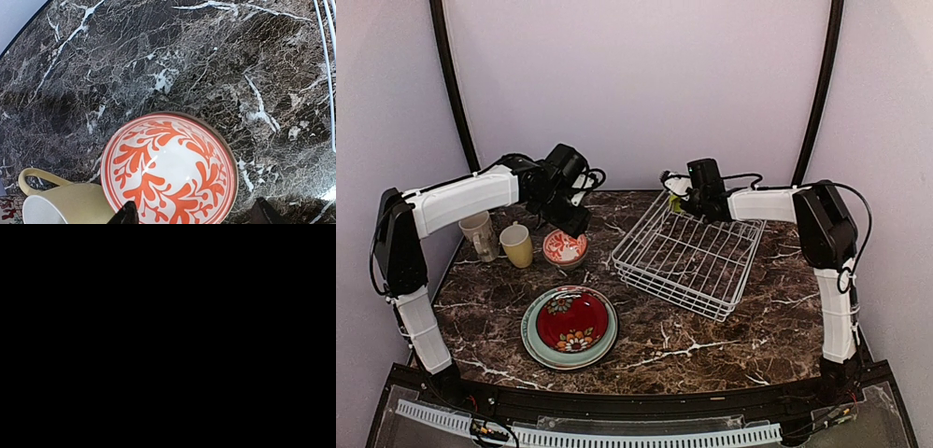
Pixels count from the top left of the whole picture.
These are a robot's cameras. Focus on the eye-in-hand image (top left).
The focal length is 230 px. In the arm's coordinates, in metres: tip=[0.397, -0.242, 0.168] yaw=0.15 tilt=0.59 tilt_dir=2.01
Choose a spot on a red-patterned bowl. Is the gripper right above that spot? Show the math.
Red-patterned bowl: pixel (170, 177)
Spot straight below the gripper: (216, 168)
Error right in the image ≈ -0.049 m
Error up in the image ≈ -0.015 m
Image right, in the arm's axes = (cos(yaw), sin(yaw)) = (cos(0.15), sin(0.15)) = (0.989, 0.149)
Image up, in the arm's axes = (-sin(yaw), cos(yaw)) = (-0.149, 0.989)
Move = error right × image right + error up × image up = -0.049 × (0.989, 0.149) + (-0.015) × (-0.149, 0.989) = (-0.046, -0.022) m
Goal = tip + move = (0.397, -0.242) + (-0.046, -0.022) = (0.351, -0.264) m
Length of the move = √((-0.046)² + (-0.022)²) = 0.051 m
Lined up (within 0.02 m)? 0.051 ≥ 0.02, so no
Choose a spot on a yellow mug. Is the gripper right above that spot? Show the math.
Yellow mug: pixel (65, 216)
Spot straight below the gripper: (216, 168)
Error right in the image ≈ -0.131 m
Error up in the image ≈ -0.048 m
Image right, in the arm's axes = (cos(yaw), sin(yaw)) = (cos(0.15), sin(0.15)) = (0.989, 0.149)
Image up, in the arm's axes = (-sin(yaw), cos(yaw)) = (-0.149, 0.989)
Move = error right × image right + error up × image up = -0.131 × (0.989, 0.149) + (-0.048) × (-0.149, 0.989) = (-0.122, -0.067) m
Goal = tip + move = (0.397, -0.242) + (-0.122, -0.067) = (0.275, -0.309) m
Length of the move = √((-0.122)² + (-0.067)²) = 0.139 m
Lined up (within 0.02 m)? 0.139 ≥ 0.02, so no
